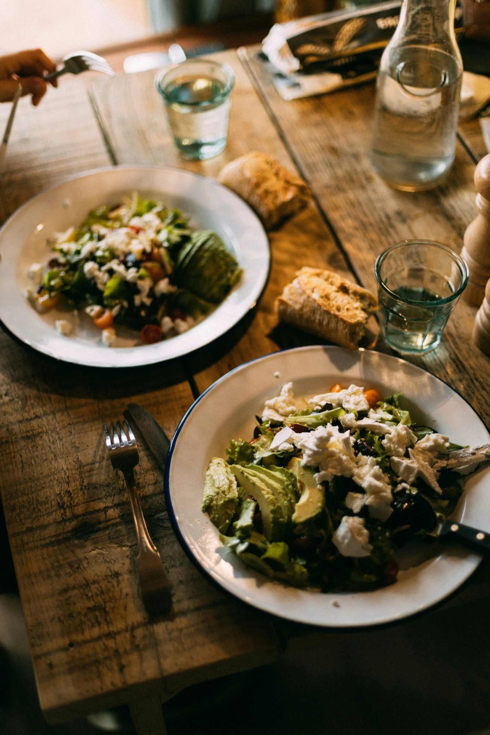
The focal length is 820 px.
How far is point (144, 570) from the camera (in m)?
0.611
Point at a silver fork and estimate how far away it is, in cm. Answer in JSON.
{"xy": [144, 546], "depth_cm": 62.0}
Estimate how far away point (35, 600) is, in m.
0.618
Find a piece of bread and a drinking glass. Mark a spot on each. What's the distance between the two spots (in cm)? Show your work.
Piece of bread: pixel (327, 306), depth: about 72.7 cm
Drinking glass: pixel (417, 292), depth: about 75.3 cm
Difference in the image plane: about 8.7 cm
Depth difference = 75.3 - 72.7 = 2.6 cm
Total distance = sqrt(difference in the image plane^2 + depth difference^2) = sqrt(8.7^2 + 2.6^2) = 9.1 cm
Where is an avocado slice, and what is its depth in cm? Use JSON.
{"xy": [219, 494], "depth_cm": 62.6}
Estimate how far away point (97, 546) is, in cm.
64.2
